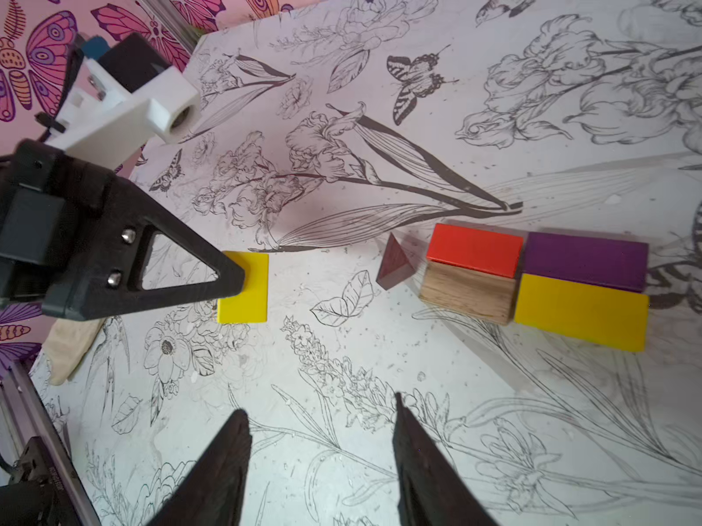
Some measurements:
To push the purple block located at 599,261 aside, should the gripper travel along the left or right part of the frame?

Right.

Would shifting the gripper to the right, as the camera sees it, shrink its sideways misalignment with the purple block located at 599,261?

Yes.

